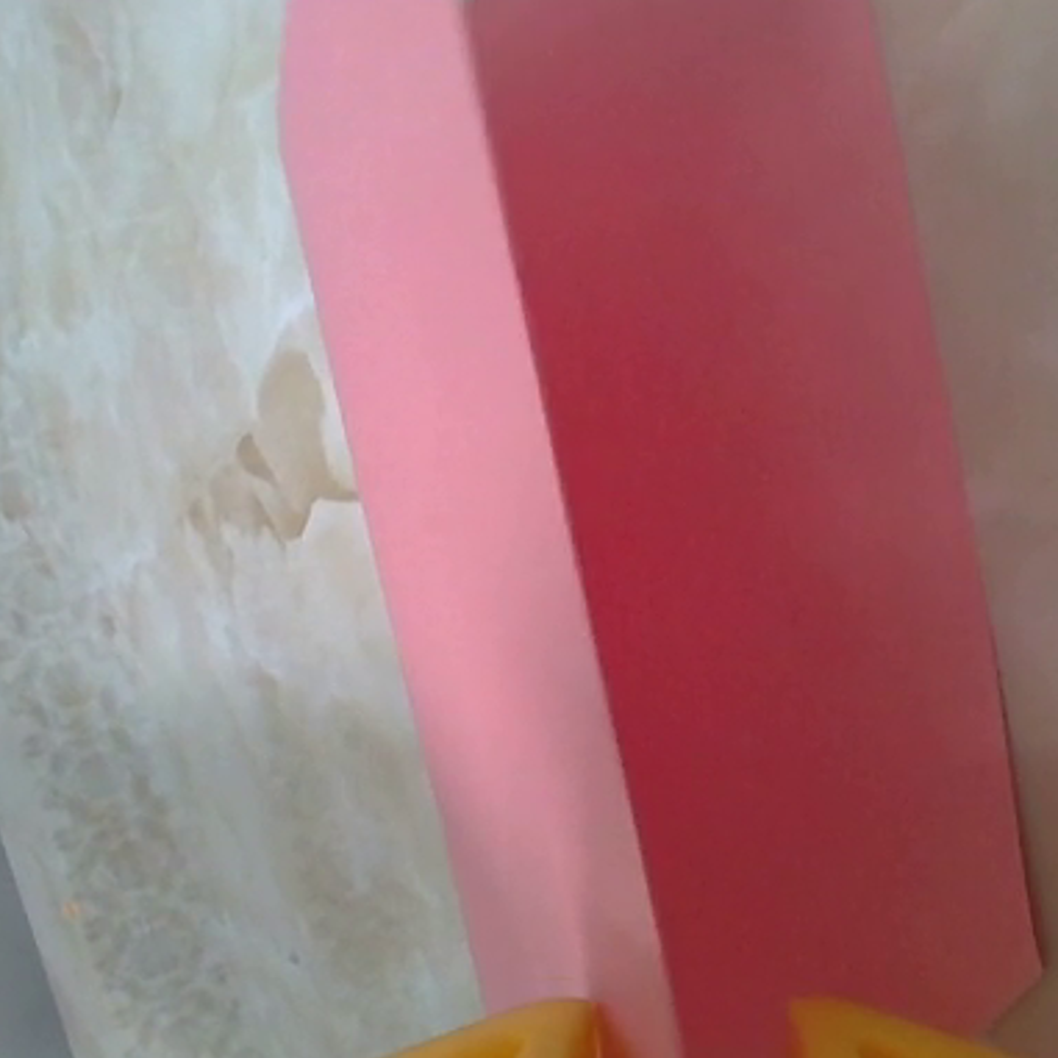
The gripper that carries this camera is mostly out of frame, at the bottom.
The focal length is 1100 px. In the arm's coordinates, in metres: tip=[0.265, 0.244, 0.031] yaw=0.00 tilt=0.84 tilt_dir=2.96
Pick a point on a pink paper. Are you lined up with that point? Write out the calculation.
Pink paper: at (681, 581)
Spot straight below the gripper: (694, 1049)
Offset right in the picture ≈ -0.001 m
Offset up in the picture ≈ 0.041 m
Picture right, in the arm's axes = (cos(yaw), sin(yaw)) = (cos(0.00), sin(0.00)) = (1.000, 0.000)
Picture up, in the arm's axes = (-sin(yaw), cos(yaw)) = (0.000, 1.000)
Move = offset right × picture right + offset up × picture up = -0.001 × (1.000, 0.000) + 0.041 × (0.000, 1.000) = (-0.001, 0.041) m
Target = tip + move = (0.265, 0.244) + (-0.001, 0.041) = (0.264, 0.285) m
Distance to move = √((-0.001)² + 0.041²) = 0.041 m
Lined up (within 0.02 m)? 0.041 ≥ 0.02, so no
